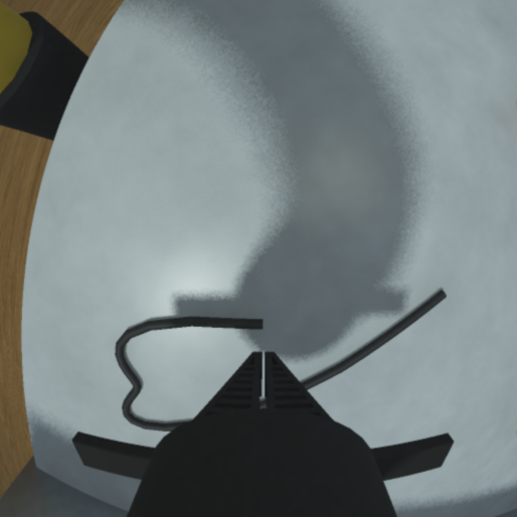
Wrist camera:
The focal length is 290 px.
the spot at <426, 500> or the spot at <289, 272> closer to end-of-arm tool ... spot at <289, 272>
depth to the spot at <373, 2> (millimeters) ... 122
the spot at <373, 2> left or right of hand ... right
